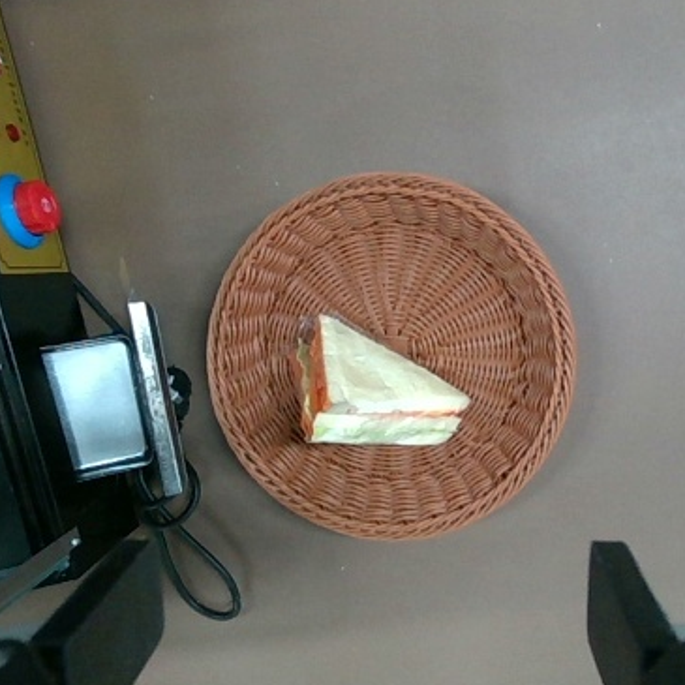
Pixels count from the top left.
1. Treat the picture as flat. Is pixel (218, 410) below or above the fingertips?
Above.
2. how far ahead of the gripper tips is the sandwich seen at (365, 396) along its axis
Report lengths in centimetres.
About 35.1 centimetres.
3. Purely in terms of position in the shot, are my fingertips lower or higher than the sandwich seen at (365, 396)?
Lower.
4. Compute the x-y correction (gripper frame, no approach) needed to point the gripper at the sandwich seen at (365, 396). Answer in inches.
Left by 1.4 inches; down by 2.5 inches.
